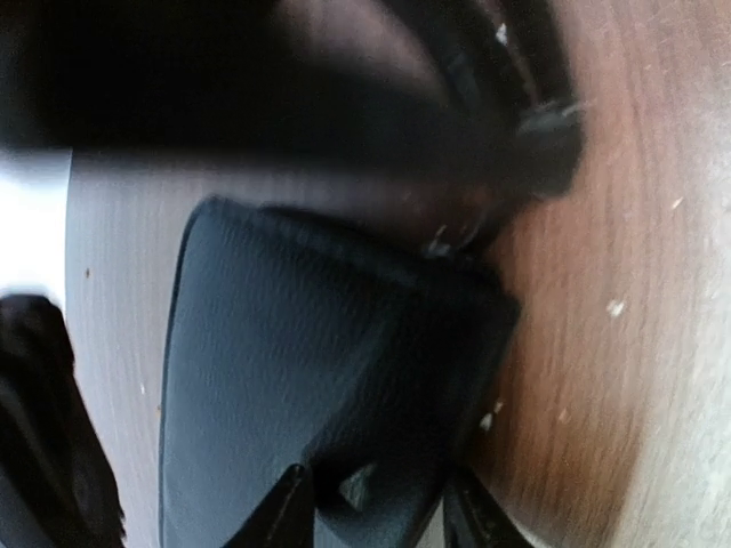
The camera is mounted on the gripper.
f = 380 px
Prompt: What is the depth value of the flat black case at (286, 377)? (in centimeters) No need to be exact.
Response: The flat black case at (286, 377) sits about 10 cm away.

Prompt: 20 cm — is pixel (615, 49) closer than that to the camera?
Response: Yes

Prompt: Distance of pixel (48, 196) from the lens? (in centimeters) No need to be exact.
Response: 37 cm from the camera.

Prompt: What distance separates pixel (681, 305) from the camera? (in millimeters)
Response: I'd estimate 68 mm.

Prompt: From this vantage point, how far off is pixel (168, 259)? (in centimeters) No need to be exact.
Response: Around 19 cm.

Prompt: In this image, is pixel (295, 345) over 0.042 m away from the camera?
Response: Yes

